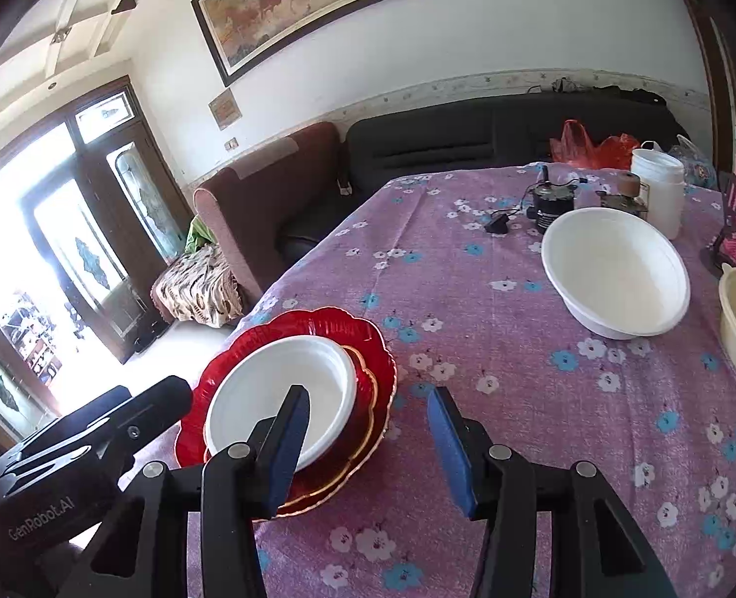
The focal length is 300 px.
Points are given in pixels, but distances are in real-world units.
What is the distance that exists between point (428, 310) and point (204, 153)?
293.6cm

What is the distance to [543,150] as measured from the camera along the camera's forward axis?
1.04 m

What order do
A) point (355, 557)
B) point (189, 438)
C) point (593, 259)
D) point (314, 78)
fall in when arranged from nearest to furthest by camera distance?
point (355, 557) < point (189, 438) < point (593, 259) < point (314, 78)

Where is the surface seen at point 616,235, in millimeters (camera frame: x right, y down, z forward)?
(250, -68, 224)

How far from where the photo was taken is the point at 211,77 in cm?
171.3

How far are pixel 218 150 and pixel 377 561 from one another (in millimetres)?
2912

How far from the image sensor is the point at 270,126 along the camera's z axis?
190.8cm

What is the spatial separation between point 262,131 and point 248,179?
1078 mm

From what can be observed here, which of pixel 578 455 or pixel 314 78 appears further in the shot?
pixel 314 78

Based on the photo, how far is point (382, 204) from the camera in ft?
1.88

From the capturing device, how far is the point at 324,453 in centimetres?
17.4

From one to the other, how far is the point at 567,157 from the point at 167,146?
11.365 feet

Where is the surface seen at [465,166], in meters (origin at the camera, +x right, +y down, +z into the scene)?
(0.451, -0.617, 1.261)

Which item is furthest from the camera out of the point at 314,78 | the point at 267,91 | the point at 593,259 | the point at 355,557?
the point at 267,91

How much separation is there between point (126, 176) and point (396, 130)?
2710 millimetres

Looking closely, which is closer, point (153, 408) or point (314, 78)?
point (153, 408)

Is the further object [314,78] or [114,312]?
[114,312]

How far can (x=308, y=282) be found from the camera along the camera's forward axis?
41.0cm

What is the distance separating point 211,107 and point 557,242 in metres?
2.75

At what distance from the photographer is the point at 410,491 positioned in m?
0.17

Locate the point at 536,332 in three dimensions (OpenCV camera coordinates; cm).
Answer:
(15.0, 2.8, 23.8)

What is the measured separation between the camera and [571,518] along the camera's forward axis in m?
0.04

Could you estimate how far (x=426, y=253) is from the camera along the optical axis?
15.54 inches
